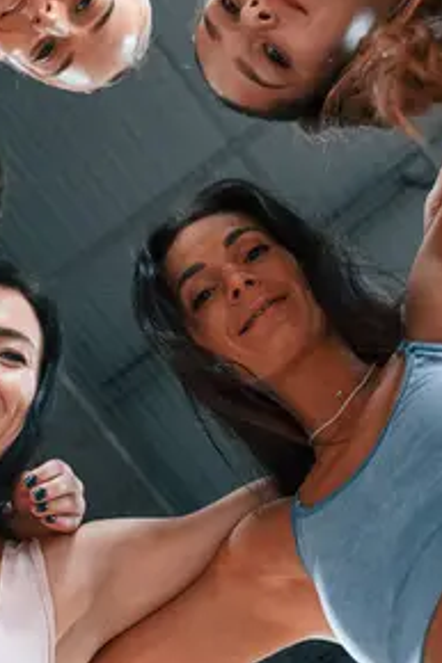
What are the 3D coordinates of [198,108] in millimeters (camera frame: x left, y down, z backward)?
(67, -663, -4294)

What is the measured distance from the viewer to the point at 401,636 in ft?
7.53

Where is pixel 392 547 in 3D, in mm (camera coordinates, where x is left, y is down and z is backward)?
(-269, 337, -2339)

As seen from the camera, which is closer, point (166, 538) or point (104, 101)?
point (166, 538)

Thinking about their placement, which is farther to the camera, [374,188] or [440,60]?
[374,188]

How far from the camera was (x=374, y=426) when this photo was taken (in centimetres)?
260

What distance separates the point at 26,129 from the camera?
4.33 meters

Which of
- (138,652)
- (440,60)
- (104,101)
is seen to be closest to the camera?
(440,60)

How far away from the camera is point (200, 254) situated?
280 cm

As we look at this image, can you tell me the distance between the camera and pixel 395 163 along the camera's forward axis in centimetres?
437

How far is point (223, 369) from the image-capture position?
281 cm

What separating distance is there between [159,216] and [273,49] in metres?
1.97

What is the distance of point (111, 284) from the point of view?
4.41 meters

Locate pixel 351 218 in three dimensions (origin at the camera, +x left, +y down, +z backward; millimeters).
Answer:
(-399, -347, -4462)

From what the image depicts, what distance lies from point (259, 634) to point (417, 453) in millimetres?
607

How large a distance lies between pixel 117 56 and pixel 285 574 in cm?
101

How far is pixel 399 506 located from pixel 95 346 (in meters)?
2.19

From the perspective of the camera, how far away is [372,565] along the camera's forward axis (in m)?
2.39

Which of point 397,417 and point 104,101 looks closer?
point 397,417

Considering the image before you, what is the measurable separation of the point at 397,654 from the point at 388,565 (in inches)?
5.3

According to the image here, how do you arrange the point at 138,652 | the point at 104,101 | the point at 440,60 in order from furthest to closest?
the point at 104,101
the point at 138,652
the point at 440,60

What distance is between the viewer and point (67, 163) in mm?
4348

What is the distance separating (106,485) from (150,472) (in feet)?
0.51
